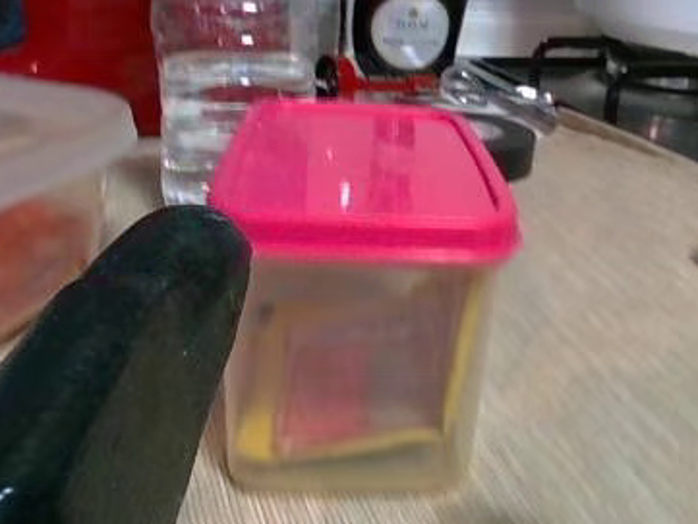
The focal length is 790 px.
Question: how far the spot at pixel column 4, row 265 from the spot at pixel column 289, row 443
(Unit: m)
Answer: 0.089 metres.

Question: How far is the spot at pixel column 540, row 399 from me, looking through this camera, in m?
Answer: 0.212 metres.

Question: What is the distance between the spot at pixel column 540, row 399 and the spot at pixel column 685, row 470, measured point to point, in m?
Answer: 0.041 metres.

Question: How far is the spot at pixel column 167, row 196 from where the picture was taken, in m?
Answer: 0.295 metres.

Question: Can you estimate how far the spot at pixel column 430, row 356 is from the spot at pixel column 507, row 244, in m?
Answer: 0.030 metres.

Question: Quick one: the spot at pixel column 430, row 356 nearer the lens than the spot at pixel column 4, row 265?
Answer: Yes.

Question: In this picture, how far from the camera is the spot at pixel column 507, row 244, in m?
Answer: 0.155 metres.

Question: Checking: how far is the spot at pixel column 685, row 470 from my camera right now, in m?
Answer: 0.186 metres.

